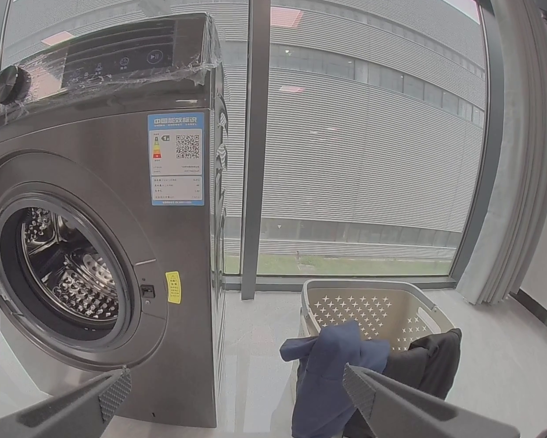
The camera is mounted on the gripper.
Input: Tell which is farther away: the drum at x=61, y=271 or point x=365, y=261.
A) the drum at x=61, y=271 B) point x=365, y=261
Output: B
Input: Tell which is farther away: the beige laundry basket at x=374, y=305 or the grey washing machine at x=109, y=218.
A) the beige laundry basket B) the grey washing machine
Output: A
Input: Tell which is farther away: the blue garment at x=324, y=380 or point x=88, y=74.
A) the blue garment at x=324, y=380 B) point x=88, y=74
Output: A
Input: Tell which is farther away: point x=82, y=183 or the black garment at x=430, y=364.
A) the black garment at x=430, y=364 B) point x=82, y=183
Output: A
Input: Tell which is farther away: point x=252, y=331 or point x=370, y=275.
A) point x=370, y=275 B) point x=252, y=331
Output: A
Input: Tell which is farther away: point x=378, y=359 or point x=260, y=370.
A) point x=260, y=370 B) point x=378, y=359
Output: A
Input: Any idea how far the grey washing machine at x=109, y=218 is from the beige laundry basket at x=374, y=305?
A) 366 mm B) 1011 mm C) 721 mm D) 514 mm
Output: C
